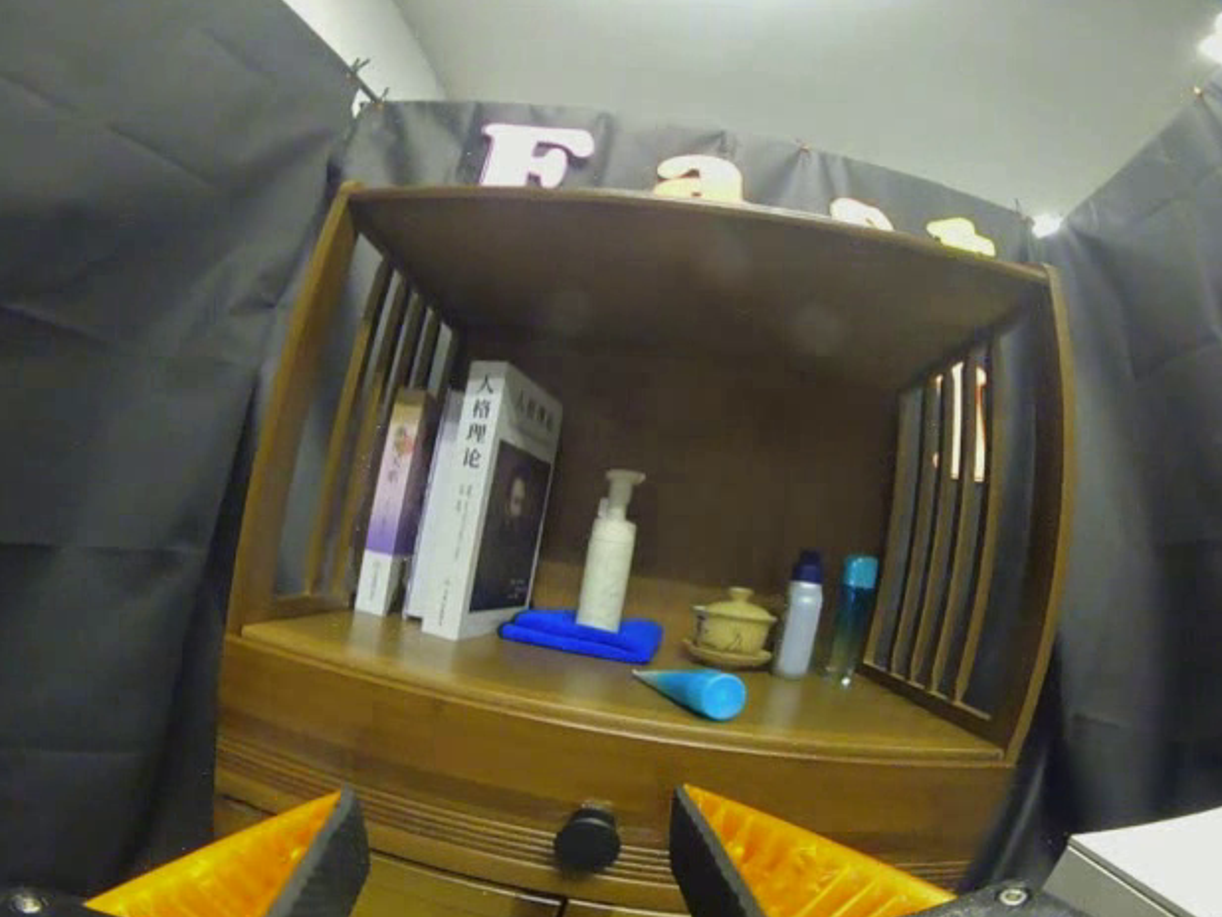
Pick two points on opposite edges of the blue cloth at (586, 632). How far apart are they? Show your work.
True size ≈ 13.7 cm
Edges: (511, 620), (658, 644)
Size in the image = √((658 - 511)² + (644 - 620)²) = 149 px
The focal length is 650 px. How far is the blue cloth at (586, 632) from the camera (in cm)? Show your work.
Depth = focal length × true size / size in the image = 650 × 13.7 / 149 = 59.8 cm
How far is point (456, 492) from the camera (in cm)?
55.4
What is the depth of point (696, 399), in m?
0.73
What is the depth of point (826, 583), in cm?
68.1
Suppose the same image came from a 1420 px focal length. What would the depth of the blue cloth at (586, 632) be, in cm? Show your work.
Depth = focal length × true size / size in the image = 1420 × 13.7 / 149 = 130.6 cm
